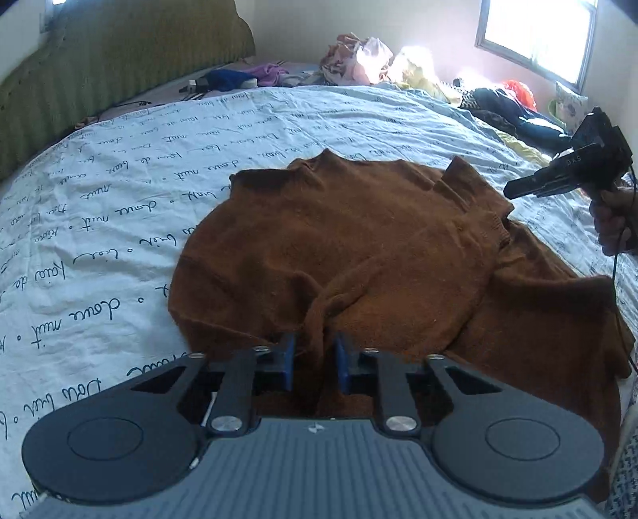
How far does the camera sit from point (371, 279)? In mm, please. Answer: 227 mm.
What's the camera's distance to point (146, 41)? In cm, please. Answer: 81.9 cm.
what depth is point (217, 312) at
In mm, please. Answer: 207 mm.
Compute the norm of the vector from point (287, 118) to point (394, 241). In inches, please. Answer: 15.3 in.
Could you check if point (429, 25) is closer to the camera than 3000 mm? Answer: Yes.
